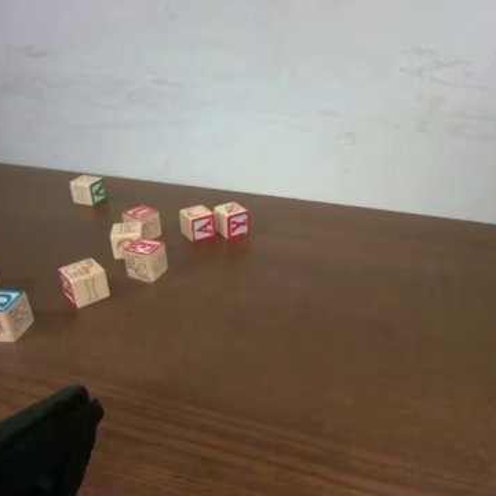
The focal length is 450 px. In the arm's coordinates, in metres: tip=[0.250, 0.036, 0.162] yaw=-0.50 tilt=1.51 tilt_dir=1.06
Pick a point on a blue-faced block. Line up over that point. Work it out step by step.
Blue-faced block: pixel (0, 314)
Where the gripper would land: below the picture
Gap right in the picture: about -0.234 m
Gap up in the picture: about 0.211 m
Picture right, in the arm's axes = (cos(yaw), sin(yaw)) = (cos(-0.50), sin(-0.50)) = (0.878, -0.479)
Picture up, in the arm's axes = (-sin(yaw), cos(yaw)) = (0.479, 0.878)
Move = gap right * picture right + gap up * picture up = -0.234 * (0.878, -0.479) + 0.211 * (0.479, 0.878) = (-0.104, 0.297) m
New position = tip + move = (0.250, 0.036) + (-0.104, 0.297) = (0.146, 0.333) m
Length of the move = sqrt((-0.104)^2 + 0.297^2) = 0.315 m
Lined up already (within 0.02 m)? 0.315 >= 0.02, so no
